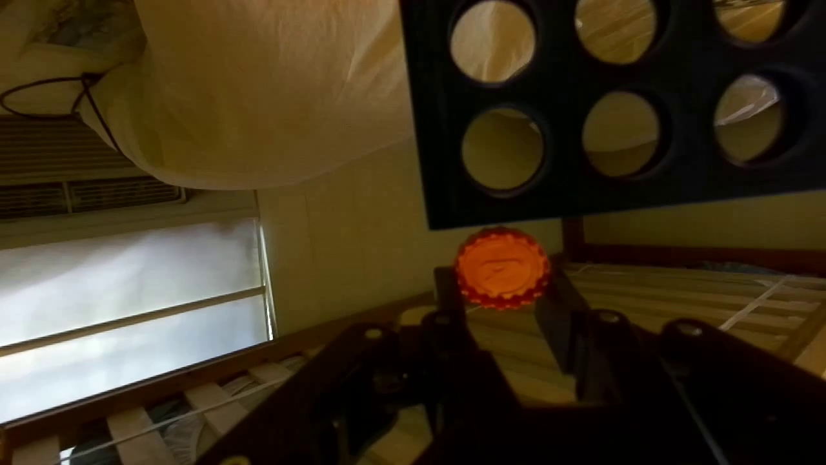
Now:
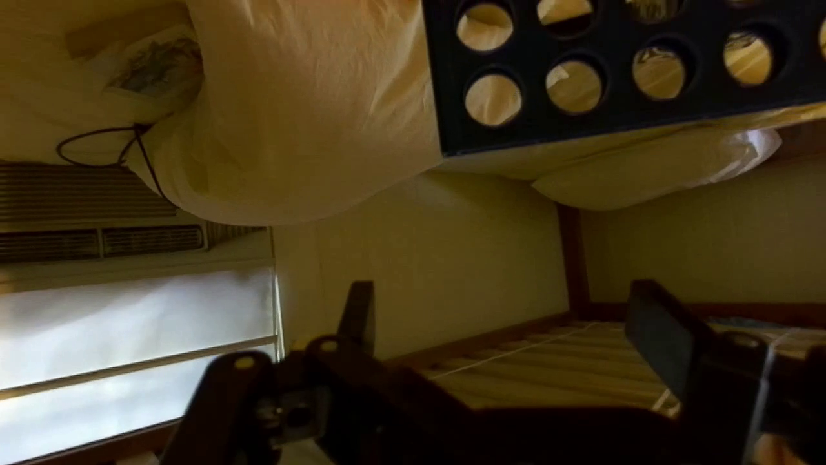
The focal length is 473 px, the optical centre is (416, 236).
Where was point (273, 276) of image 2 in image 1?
[258, 227]
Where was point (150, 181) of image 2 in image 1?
[107, 139]
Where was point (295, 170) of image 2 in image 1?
[263, 146]
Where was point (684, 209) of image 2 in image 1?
hidden
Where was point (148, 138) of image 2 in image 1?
[98, 92]
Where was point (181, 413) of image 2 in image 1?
[171, 368]
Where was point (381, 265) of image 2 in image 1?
[371, 211]
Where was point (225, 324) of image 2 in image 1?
[210, 277]
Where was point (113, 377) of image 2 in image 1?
[98, 334]
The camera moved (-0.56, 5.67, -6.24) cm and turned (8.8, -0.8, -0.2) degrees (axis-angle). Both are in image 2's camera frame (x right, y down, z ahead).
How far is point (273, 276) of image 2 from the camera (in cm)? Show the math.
In image 1: (258, 227)
Lens distortion: small
Without the rotation = (258, 227) rotated by (-8.8, 0.8, 0.2) degrees = (264, 299)
Parallax in y = 299 - 276 = 23 px
Pixels from centre = 299 - 236 = 63 px
Depth = (focal length * move down - pixels from centre * move ahead) / parallax = (473 * 5.67 - 63 * (-6.24)) / 23 = (2681.91 - (-393.12)) / 23 = 3075.03 / 23 = 133.7 cm
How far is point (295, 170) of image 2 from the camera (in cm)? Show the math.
In image 1: (263, 146)
Lens distortion: small
Without the rotation = (263, 146) rotated by (-8.8, 0.8, 0.2) degrees = (273, 219)
Parallax in y = 219 - 170 = 49 px
Pixels from centre = 219 - 236 = -17 px
Depth = (focal length * move down - pixels from centre * move ahead) / parallax = (473 * 5.67 - (-17) * (-6.24)) / 49 = (2681.91 - 106.08) / 49 = 2575.83 / 49 = 52.6 cm
